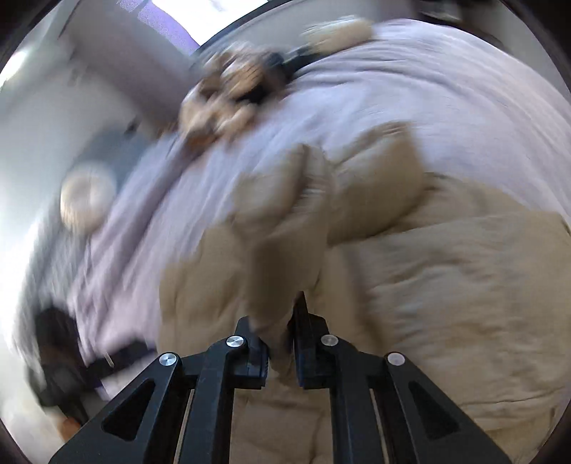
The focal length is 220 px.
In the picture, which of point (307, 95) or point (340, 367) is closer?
point (340, 367)

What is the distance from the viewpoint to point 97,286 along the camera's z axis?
0.582 metres

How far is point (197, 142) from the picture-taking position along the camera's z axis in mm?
586

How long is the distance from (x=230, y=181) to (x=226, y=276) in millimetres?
245

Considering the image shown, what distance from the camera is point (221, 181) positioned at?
424mm

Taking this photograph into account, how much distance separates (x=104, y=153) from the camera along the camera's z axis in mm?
1001

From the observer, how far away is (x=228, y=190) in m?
0.388

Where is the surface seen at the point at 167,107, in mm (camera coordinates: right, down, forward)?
(-929, -1113, 1361)

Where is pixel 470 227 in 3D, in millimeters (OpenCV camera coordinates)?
(141, -13, 120)

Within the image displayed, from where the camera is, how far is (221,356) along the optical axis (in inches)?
2.64

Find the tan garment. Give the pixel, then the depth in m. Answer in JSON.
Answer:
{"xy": [445, 285], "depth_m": 0.111}

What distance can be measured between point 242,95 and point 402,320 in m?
0.620

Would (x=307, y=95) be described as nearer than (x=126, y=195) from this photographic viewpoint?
Yes

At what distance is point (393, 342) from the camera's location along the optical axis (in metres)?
0.116

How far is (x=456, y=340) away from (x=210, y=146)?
2.269 ft

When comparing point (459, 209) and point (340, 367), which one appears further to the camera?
point (459, 209)

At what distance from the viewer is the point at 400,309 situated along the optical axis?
123mm

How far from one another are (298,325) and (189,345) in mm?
180
